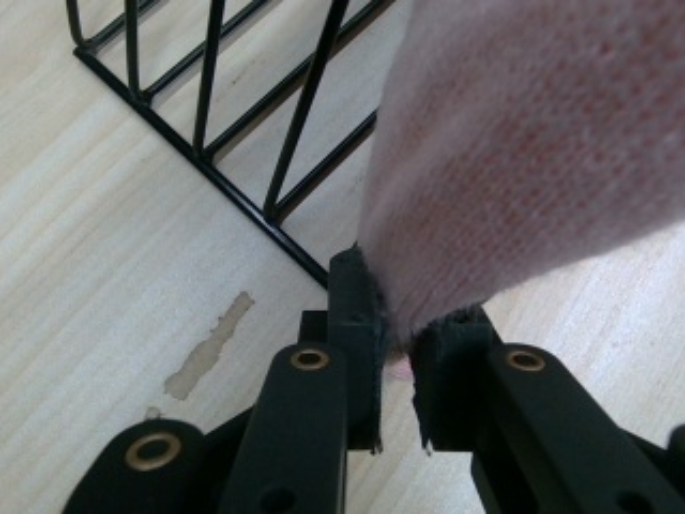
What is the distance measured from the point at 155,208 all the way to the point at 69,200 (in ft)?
0.096

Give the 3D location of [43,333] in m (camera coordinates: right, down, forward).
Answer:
(-0.095, 0.024, 0.146)

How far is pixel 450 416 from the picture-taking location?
0.081 m

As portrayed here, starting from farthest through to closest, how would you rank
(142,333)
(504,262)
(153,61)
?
(153,61)
(142,333)
(504,262)

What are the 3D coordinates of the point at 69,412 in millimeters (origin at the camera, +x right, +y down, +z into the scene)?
(-83, 47, 141)

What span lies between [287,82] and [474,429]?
0.444 feet

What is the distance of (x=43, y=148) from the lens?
0.161 meters

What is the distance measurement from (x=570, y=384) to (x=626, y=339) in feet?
0.343

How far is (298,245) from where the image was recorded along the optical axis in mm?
154

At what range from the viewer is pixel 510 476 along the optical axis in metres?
0.065

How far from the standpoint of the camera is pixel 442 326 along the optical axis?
0.260ft

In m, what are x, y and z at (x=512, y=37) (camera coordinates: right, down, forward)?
(0.022, -0.028, 0.059)

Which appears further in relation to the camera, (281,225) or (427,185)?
(281,225)

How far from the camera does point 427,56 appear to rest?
0.230 ft

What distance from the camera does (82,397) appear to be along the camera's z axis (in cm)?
14.2

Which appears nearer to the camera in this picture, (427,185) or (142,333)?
(427,185)

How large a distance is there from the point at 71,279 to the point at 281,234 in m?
0.070

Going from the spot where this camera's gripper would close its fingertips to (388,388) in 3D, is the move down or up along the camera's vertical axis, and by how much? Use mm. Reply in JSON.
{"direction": "down", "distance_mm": 32}

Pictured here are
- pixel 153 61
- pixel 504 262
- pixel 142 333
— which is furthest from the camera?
pixel 153 61

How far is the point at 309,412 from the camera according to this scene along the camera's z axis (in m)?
0.062

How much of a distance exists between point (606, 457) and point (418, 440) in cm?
9.7

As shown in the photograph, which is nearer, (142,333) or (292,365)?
(292,365)

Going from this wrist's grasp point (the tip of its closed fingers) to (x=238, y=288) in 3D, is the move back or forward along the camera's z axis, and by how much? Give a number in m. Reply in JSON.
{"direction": "forward", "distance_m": 0.039}

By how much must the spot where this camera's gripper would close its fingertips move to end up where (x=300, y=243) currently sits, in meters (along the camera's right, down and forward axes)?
(-0.025, -0.011, 0.043)

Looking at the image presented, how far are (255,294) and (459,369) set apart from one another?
0.087 m

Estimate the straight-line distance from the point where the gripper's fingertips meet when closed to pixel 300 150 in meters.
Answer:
0.073

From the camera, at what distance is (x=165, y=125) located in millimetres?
161
